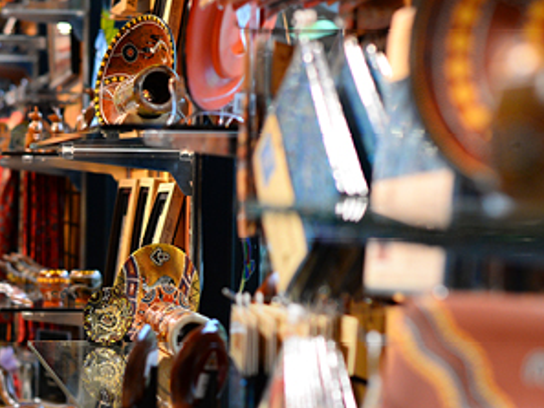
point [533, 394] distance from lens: 1.68 m.
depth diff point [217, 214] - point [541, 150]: 1.54 m.
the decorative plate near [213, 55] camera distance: 2.88 m.
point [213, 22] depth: 2.84 m.
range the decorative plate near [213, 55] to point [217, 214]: 0.43 m.
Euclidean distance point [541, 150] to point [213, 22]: 1.24 m.
